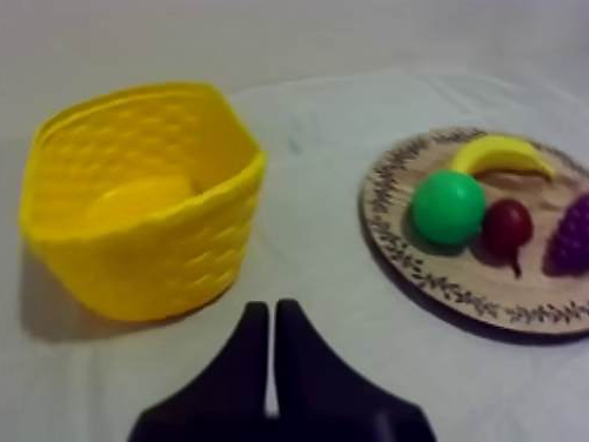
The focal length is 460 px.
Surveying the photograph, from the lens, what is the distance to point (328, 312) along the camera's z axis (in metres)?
0.361

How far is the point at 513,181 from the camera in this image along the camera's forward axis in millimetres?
484

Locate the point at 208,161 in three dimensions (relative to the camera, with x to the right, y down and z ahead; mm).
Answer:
(-89, -62, 467)

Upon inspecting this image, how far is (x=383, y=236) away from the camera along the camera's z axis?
410mm

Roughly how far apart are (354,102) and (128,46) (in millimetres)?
339

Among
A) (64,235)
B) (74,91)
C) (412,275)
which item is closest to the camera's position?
(64,235)

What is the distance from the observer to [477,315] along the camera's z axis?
0.333 m

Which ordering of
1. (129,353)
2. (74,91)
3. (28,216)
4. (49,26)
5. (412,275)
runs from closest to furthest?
(28,216) → (129,353) → (412,275) → (49,26) → (74,91)

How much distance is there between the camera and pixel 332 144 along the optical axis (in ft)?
1.827

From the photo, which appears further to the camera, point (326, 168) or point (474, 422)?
point (326, 168)

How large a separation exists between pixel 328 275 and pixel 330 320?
1.91 inches

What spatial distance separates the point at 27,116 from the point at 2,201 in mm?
172

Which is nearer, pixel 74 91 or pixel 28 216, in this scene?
pixel 28 216

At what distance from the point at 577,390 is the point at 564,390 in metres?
0.012

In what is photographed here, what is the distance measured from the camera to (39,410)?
11.20 inches

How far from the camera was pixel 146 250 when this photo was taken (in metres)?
0.291

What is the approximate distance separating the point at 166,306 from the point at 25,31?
471 millimetres

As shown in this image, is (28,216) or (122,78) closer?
(28,216)

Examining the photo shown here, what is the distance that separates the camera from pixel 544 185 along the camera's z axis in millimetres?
478

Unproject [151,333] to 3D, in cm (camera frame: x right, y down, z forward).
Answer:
(-11.4, 9.0, 34.5)

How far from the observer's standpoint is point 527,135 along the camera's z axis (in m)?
0.570

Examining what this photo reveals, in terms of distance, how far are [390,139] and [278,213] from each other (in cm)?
19.8

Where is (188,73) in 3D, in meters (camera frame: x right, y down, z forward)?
(-0.158, -0.224, 0.652)
